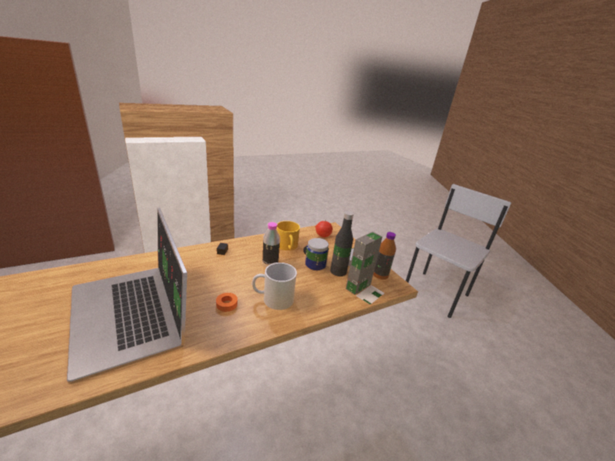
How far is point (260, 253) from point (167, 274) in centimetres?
37.7

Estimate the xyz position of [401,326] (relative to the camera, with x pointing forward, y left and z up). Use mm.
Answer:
(2246, -666, -682)

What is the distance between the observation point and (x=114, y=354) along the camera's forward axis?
730 millimetres

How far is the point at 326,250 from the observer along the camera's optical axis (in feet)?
3.57

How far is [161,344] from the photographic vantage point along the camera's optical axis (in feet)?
2.52

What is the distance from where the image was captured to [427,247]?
92.61 inches

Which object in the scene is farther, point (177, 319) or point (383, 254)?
point (383, 254)

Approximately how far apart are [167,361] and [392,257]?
730 mm

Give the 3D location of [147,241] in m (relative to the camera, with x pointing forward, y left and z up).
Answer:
(2.152, 1.080, -0.075)

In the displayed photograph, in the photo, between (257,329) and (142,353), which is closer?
(142,353)

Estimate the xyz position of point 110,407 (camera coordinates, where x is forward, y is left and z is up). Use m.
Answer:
(1.558, 0.967, -0.869)

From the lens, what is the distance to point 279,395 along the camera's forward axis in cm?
170.4

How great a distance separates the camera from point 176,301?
0.78 meters

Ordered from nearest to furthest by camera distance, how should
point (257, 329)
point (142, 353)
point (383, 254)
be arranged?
point (142, 353) → point (257, 329) → point (383, 254)

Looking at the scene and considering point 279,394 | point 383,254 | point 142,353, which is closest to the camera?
point 142,353

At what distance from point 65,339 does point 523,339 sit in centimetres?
264.2

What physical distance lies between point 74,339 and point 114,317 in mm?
93

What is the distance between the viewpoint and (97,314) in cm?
82.8

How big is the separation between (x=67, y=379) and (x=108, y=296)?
0.864 ft

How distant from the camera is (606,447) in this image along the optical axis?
1.64 m

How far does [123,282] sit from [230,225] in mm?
1900

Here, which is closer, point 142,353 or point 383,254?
point 142,353

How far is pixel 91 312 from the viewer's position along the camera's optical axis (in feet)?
2.73
